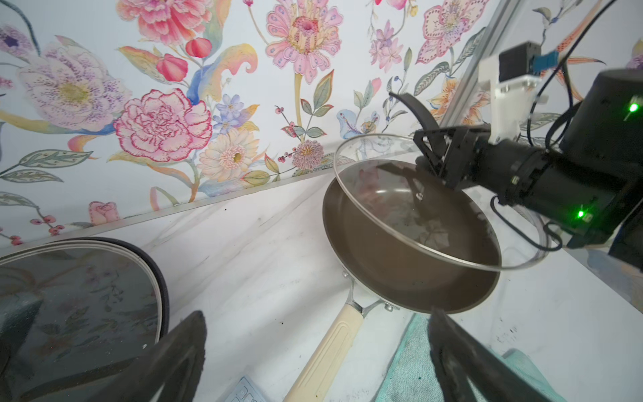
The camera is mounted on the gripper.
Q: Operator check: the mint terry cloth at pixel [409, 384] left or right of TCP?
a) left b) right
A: b)
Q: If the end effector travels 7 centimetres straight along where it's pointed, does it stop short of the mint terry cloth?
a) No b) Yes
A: b)
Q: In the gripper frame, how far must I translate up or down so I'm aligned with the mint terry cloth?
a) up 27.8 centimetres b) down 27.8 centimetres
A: b)
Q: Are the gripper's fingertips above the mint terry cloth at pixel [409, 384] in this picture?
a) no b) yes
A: b)
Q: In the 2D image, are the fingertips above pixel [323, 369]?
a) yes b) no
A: a)
